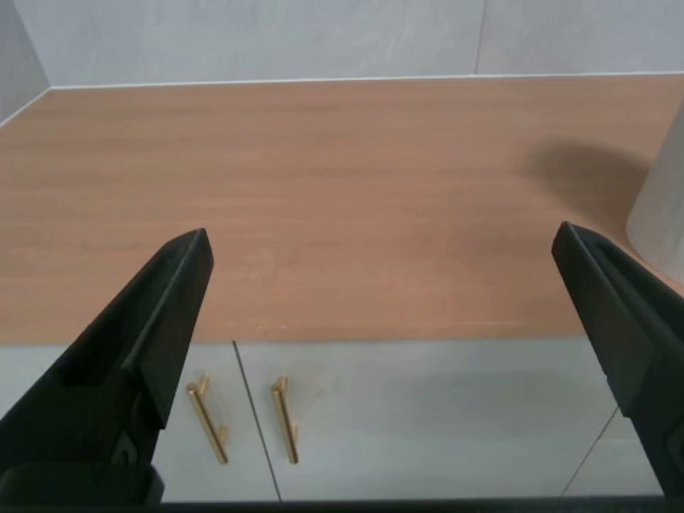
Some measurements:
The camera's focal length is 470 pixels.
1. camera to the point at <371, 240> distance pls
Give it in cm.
approximately 47.5 cm
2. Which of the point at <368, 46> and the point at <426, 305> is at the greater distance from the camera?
the point at <368, 46>
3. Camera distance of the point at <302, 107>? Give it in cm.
approximately 74.1 cm
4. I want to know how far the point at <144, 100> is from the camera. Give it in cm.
approximately 78.7 cm
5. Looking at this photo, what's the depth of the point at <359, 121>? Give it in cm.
approximately 69.3 cm
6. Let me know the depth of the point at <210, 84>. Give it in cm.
approximately 83.1 cm
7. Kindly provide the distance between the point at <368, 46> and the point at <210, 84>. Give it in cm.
approximately 28.8 cm
